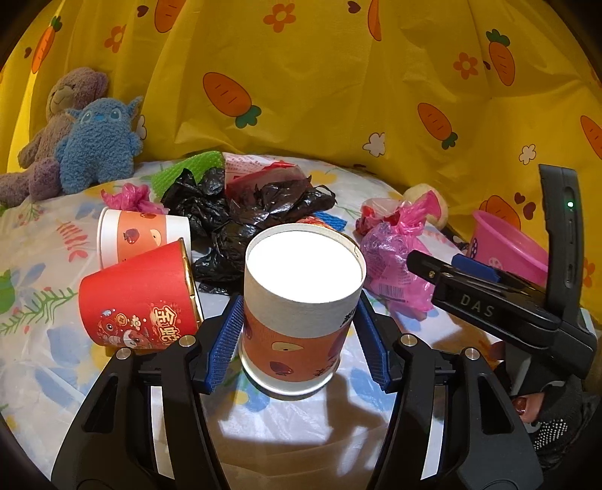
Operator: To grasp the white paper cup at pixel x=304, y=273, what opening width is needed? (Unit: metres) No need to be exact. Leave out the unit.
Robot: 0.05
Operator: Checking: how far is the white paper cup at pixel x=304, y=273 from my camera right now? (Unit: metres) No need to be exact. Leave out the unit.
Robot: 0.09
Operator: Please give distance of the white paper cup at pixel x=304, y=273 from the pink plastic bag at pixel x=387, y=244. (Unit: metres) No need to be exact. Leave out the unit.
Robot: 0.13
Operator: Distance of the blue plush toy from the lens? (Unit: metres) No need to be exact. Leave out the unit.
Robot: 0.29
